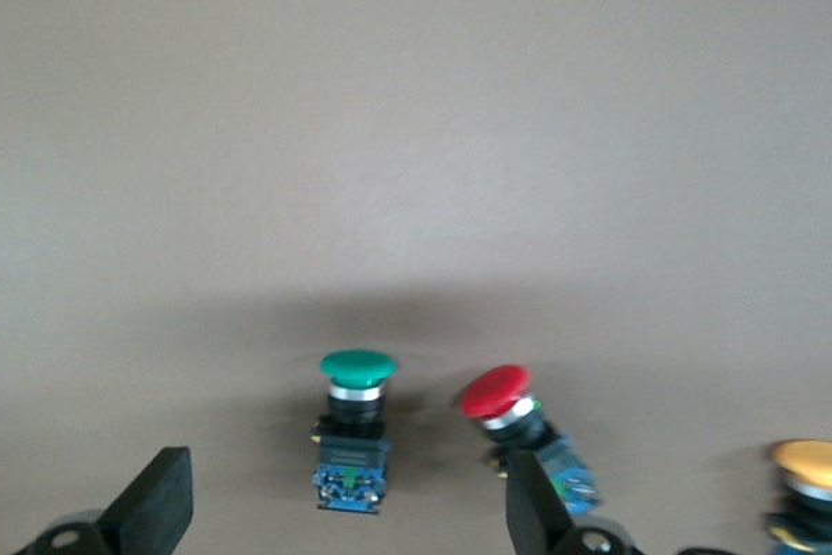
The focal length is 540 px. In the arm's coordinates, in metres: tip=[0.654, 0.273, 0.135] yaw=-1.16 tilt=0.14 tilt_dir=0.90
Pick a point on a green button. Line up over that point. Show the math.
Green button: pixel (356, 370)
Where the gripper would land: (381, 386)
Gap right in the image ≈ -0.012 m
Gap up in the image ≈ 0.011 m
Image right, in the arm's axes = (cos(yaw), sin(yaw)) = (cos(-1.16), sin(-1.16)) = (0.399, -0.917)
Image up, in the arm's axes = (-sin(yaw), cos(yaw)) = (0.917, 0.399)
Move = gap right × image right + gap up × image up = -0.012 × (0.399, -0.917) + 0.011 × (0.917, 0.399) = (0.005, 0.015) m
New position = tip + move = (0.654, 0.273) + (0.005, 0.015) = (0.659, 0.288) m
Length of the move = √(0.005² + 0.015²) = 0.016 m
Lined up to begin with (within 0.02 m)? 0.016 < 0.02, so yes
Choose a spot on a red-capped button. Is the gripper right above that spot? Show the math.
Red-capped button: pixel (500, 388)
Where the gripper would land: (381, 386)
Gap right in the image ≈ 0.059 m
Gap up in the image ≈ 0.000 m
Image right, in the arm's axes = (cos(yaw), sin(yaw)) = (cos(-1.16), sin(-1.16)) = (0.399, -0.917)
Image up, in the arm's axes = (-sin(yaw), cos(yaw)) = (0.917, 0.399)
Move = gap right × image right + gap up × image up = 0.059 × (0.399, -0.917) + 0.000 × (0.917, 0.399) = (0.024, -0.054) m
New position = tip + move = (0.654, 0.273) + (0.024, -0.054) = (0.678, 0.219) m
Length of the move = √(0.024² + (-0.054)²) = 0.059 m
Lined up (within 0.02 m)? 0.059 ≥ 0.02, so no
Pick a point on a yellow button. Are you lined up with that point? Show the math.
Yellow button: pixel (806, 461)
Where the gripper would land: (381, 386)
Gap right in the image ≈ 0.216 m
Gap up in the image ≈ -0.042 m
Image right, in the arm's axes = (cos(yaw), sin(yaw)) = (cos(-1.16), sin(-1.16)) = (0.399, -0.917)
Image up, in the arm's axes = (-sin(yaw), cos(yaw)) = (0.917, 0.399)
Move = gap right × image right + gap up × image up = 0.216 × (0.399, -0.917) + (-0.042) × (0.917, 0.399) = (0.048, -0.215) m
New position = tip + move = (0.654, 0.273) + (0.048, -0.215) = (0.702, 0.058) m
Length of the move = √(0.048² + (-0.215)²) = 0.220 m
Lined up (within 0.02 m)? 0.220 ≥ 0.02, so no
